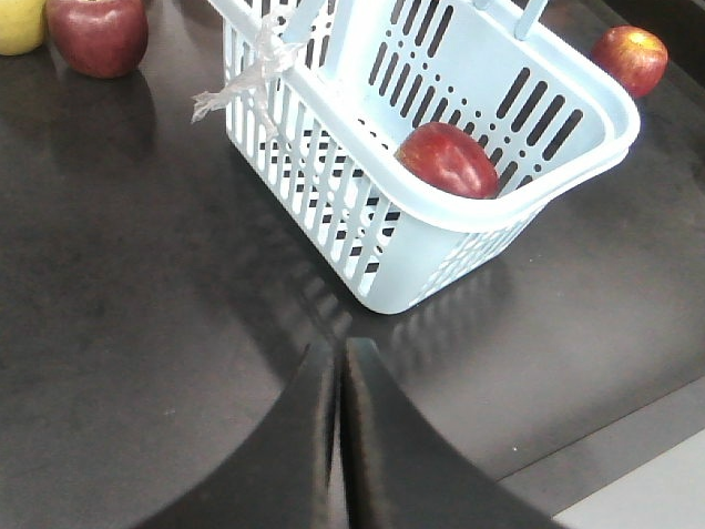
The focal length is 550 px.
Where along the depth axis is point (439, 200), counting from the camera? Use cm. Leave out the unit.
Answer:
26.2
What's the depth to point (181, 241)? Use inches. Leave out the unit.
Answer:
15.3
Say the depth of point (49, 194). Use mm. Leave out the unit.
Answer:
387
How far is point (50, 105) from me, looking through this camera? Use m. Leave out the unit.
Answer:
0.434
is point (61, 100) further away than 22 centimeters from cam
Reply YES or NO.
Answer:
YES.
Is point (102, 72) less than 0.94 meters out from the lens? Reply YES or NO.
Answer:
YES.
